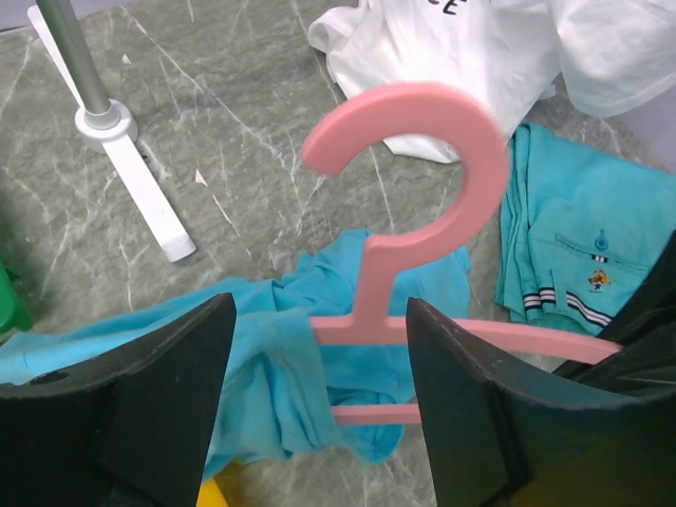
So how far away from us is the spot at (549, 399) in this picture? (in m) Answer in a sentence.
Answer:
The range from the camera to the spot at (549, 399) is 0.061m.
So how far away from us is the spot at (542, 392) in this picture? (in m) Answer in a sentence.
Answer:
The range from the camera to the spot at (542, 392) is 0.067m.
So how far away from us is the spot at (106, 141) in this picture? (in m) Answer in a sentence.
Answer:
The range from the camera to the spot at (106, 141) is 0.441m.
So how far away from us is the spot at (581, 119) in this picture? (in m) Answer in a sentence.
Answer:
The range from the camera to the spot at (581, 119) is 0.619m.
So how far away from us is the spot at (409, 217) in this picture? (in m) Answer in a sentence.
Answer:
The range from the camera to the spot at (409, 217) is 0.498m.
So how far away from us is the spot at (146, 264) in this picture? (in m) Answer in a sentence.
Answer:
The range from the camera to the spot at (146, 264) is 0.421m.
